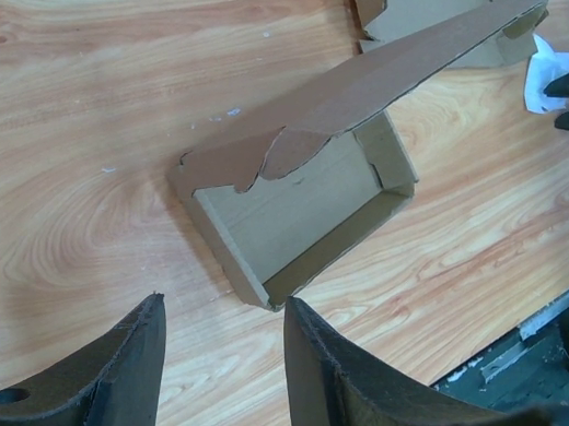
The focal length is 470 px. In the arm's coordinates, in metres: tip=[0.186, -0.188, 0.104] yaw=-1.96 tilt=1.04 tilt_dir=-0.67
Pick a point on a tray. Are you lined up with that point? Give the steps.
Tray: pixel (303, 217)
Where the gripper would land, going straight down: (141, 297)
Offset right in the picture ≈ 0.097 m
Offset up in the picture ≈ 0.048 m
Picture right, in the arm's axes = (cos(yaw), sin(yaw)) = (cos(-1.96), sin(-1.96)) = (-0.379, -0.925)
Picture up, in the arm's axes = (-sin(yaw), cos(yaw)) = (0.925, -0.379)
Move = offset right × picture right + offset up × picture up = 0.097 × (-0.379, -0.925) + 0.048 × (0.925, -0.379) = (0.008, -0.108) m
New position = tip + move = (0.186, -0.188) + (0.008, -0.108) = (0.194, -0.296) m
Distance to move = √(0.008² + (-0.108)²) = 0.108 m
Lined up (within 0.02 m)? 0.108 ≥ 0.02, so no
